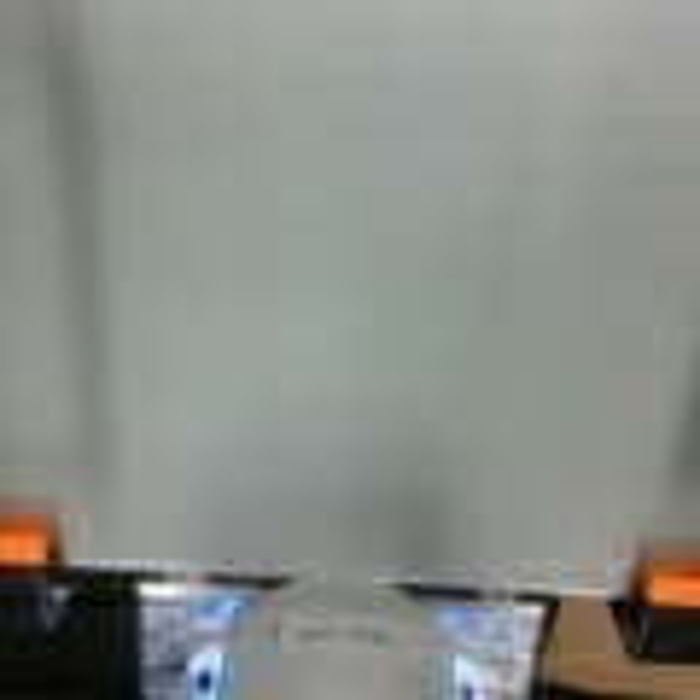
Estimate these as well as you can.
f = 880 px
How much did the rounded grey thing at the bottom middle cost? I can't tell its price from a photo.
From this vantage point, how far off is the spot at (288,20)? The estimated depth of the spot at (288,20) from the camera is 30.1 centimeters.
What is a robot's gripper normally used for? Grasping and holding objects.
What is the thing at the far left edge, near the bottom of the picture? It's a blocky orange piece sitting above something dark, though I can't tell exactly what it is.
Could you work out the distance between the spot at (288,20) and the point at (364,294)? In the real scene, the spot at (288,20) and the point at (364,294) are separated by 10.1 centimeters, point to point.
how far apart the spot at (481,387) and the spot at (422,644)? The distance of the spot at (481,387) from the spot at (422,644) is about 22.1 centimeters.
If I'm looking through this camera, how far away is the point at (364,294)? From the viewpoint of this photo, the point at (364,294) is 34.5 centimeters away.
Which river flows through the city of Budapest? The Danube flows through Budapest.
